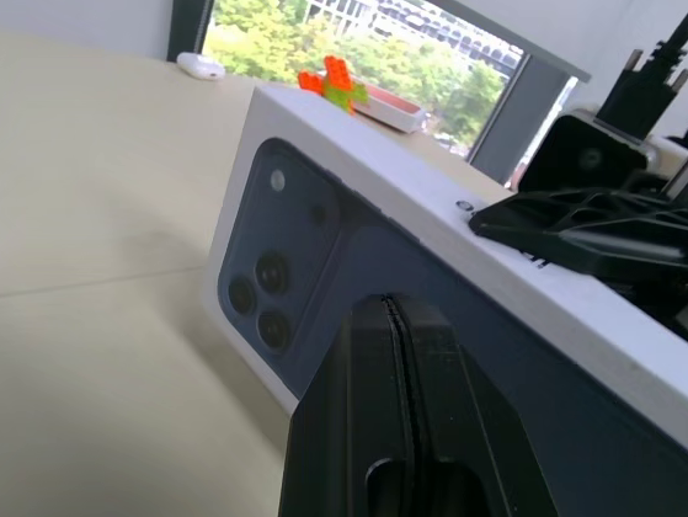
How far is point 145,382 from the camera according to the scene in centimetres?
19.4

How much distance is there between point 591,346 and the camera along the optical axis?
4.02 inches

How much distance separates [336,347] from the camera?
7.4 centimetres

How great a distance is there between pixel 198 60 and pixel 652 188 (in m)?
0.490

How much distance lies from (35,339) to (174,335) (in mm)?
55

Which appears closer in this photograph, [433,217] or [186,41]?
[433,217]

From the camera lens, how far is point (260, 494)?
0.570ft

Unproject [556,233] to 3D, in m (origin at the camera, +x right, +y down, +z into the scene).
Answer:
(0.051, -0.006, 0.116)

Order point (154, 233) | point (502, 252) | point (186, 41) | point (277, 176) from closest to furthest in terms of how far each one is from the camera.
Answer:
point (502, 252) < point (277, 176) < point (154, 233) < point (186, 41)

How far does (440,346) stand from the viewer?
0.241 feet

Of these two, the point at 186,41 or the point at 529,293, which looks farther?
the point at 186,41

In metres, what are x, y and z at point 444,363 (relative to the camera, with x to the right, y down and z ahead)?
(0.015, 0.015, 0.070)

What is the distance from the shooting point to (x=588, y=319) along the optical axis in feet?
0.339

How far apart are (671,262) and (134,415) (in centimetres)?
18.5

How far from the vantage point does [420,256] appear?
12.9cm

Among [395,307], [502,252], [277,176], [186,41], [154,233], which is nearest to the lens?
[395,307]

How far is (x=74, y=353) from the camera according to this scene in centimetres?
19.2

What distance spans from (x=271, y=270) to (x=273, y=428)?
0.074 metres

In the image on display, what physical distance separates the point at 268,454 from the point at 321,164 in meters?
0.116

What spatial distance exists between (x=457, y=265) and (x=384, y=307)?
4.0 cm

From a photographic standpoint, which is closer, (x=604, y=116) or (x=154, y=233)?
(x=604, y=116)

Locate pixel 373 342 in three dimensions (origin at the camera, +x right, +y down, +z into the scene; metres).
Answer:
(0.005, 0.013, 0.072)

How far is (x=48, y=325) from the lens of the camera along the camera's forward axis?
0.199 m
